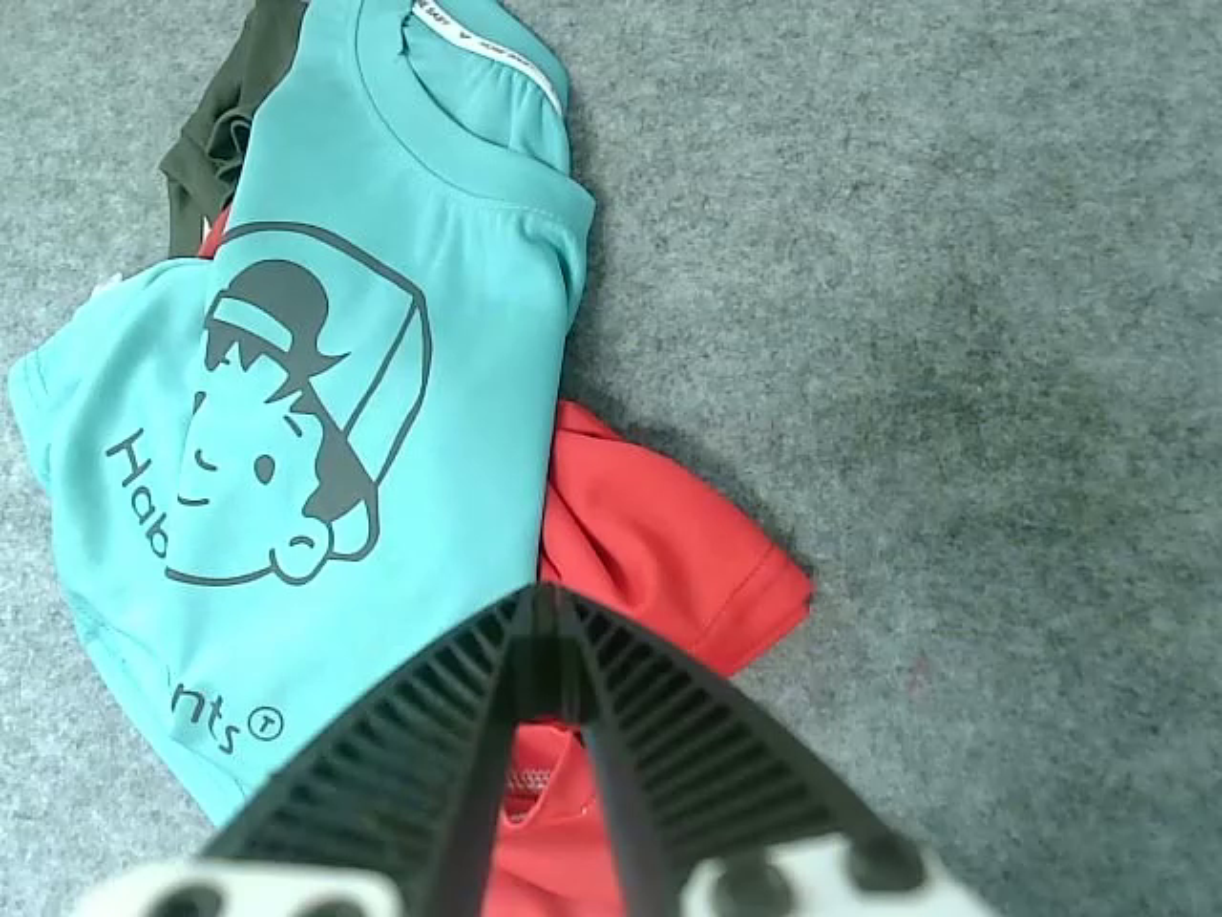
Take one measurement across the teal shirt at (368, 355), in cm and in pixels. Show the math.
True size ≈ 27.0 cm
Endpoints: (105, 679), (560, 121)
Size in the image = √((560 − 105)² + (679 − 121)²) = 720 px
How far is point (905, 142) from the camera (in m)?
0.308
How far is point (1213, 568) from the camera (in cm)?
26.4
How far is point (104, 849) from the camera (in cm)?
31.9
